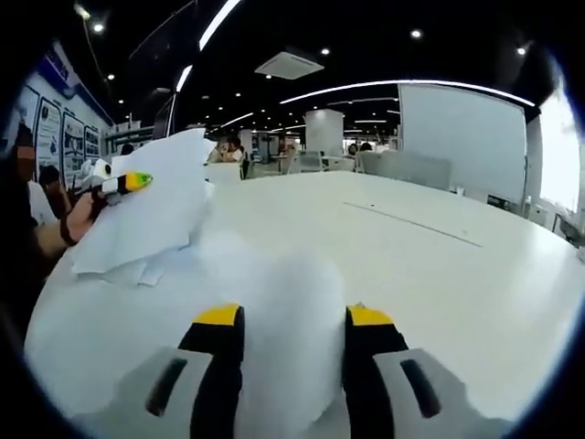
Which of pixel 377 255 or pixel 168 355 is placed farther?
pixel 377 255

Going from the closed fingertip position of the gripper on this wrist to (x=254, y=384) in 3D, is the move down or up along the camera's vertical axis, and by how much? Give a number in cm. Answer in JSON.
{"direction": "down", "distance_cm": 2.7}

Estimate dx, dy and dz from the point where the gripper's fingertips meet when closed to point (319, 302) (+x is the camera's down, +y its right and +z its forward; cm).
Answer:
(0.4, 0.8, 0.6)

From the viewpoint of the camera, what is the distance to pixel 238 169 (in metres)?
2.074

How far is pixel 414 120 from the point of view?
2.801 feet

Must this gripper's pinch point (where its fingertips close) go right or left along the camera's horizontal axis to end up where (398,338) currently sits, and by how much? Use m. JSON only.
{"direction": "right", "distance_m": 0.037}

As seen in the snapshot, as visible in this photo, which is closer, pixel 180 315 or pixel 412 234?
pixel 180 315

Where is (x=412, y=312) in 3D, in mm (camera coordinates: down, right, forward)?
(68, 90, 113)

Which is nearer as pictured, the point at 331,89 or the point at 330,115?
the point at 331,89

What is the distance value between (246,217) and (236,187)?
310 mm

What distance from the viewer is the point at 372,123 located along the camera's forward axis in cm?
450.8

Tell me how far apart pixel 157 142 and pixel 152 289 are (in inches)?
12.91

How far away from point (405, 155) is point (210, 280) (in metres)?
1.060

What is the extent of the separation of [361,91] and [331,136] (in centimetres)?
171.6

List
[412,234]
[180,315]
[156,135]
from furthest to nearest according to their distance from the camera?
[156,135] → [412,234] → [180,315]

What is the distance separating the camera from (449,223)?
283 millimetres

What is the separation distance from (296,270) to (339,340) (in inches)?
3.28

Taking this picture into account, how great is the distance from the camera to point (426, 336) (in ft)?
0.292

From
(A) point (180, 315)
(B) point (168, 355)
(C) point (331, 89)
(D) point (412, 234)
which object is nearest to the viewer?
(B) point (168, 355)

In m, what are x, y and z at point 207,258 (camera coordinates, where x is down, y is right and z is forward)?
(0.038, -0.090, 0.188)

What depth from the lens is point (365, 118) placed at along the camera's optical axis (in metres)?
4.620

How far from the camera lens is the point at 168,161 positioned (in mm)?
274

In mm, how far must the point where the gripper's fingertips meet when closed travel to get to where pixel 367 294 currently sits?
50

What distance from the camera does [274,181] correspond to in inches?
26.69

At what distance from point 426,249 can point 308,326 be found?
18.7cm

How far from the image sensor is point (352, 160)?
11.432ft

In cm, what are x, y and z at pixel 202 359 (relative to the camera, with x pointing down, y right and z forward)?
(5.4, -3.6, 5.5)
